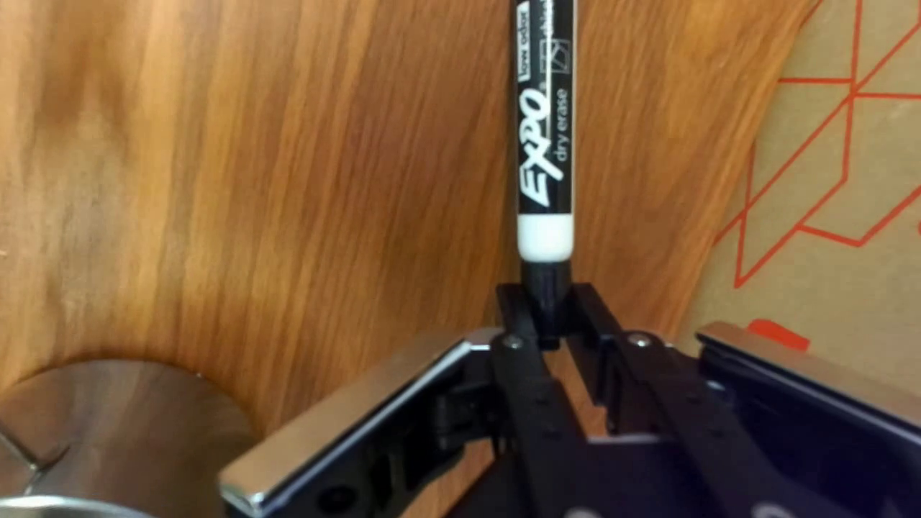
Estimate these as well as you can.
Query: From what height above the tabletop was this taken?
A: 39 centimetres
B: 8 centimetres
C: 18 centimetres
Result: C
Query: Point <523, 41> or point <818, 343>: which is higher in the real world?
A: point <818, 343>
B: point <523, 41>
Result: A
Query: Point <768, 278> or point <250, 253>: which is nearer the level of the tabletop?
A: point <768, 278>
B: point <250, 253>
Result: B
